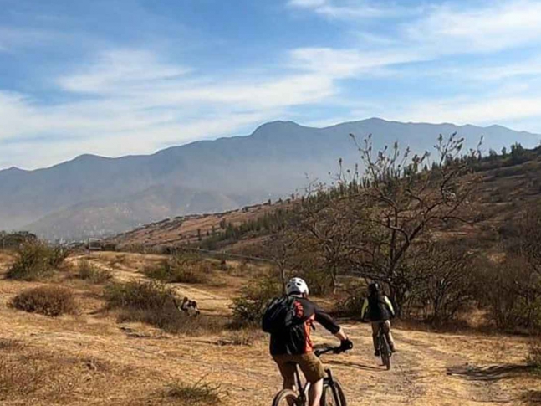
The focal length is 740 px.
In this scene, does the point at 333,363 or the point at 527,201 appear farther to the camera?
the point at 527,201

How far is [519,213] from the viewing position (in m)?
49.1

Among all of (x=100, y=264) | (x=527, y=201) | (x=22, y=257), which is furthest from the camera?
(x=527, y=201)

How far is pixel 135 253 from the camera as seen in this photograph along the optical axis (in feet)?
139

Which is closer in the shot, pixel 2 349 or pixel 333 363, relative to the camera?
pixel 2 349

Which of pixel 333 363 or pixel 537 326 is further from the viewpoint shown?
pixel 537 326

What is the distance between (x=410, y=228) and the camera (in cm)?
2170

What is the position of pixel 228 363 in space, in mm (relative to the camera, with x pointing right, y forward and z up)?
(-744, 13069, -2889)

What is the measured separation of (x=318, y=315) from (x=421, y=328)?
13.5 m

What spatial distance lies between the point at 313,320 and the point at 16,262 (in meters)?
21.6

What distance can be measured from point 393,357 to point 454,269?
732cm

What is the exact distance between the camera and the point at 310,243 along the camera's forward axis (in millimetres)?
23636

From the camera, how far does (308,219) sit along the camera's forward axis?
75.4 feet

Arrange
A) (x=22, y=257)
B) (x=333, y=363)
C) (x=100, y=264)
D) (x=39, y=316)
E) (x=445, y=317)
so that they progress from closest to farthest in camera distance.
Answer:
1. (x=333, y=363)
2. (x=39, y=316)
3. (x=445, y=317)
4. (x=22, y=257)
5. (x=100, y=264)

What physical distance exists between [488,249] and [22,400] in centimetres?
2843

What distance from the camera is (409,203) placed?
21880mm

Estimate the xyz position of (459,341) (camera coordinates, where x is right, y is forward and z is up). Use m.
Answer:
(4.64, 17.65, -3.39)

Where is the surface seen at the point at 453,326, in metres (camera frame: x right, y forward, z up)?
(5.24, 20.60, -3.51)

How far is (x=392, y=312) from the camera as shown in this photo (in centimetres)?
1352

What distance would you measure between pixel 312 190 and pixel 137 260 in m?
13.1

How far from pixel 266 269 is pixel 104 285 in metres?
12.3

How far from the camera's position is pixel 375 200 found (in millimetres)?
22066

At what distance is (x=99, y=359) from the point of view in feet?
37.5
